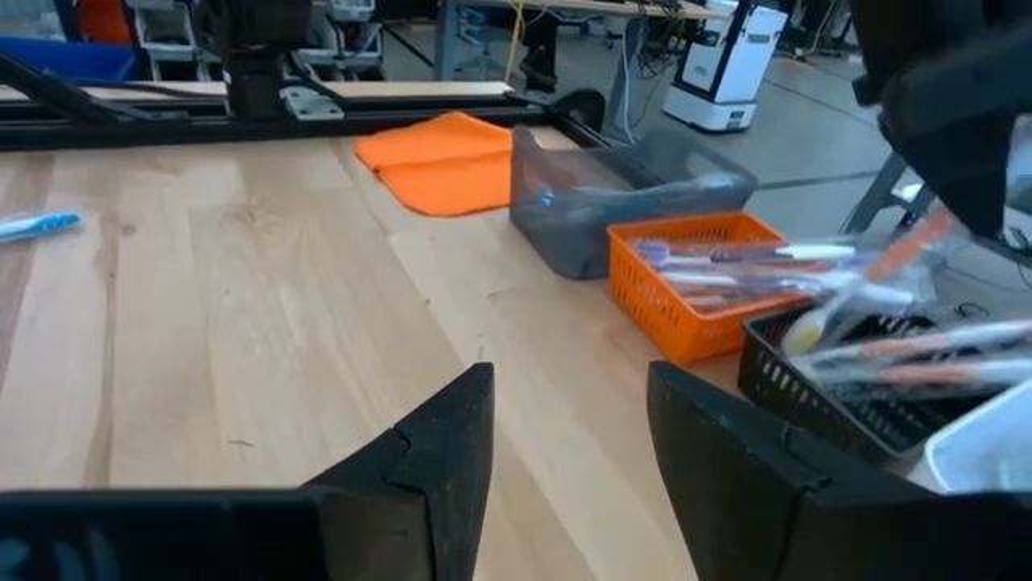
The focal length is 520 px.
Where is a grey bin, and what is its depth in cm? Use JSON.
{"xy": [560, 220], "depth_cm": 42.0}
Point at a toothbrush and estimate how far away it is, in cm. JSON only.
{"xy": [803, 333], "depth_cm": 34.9}
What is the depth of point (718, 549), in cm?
7.6
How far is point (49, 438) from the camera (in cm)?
25.8
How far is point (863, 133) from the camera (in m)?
4.13
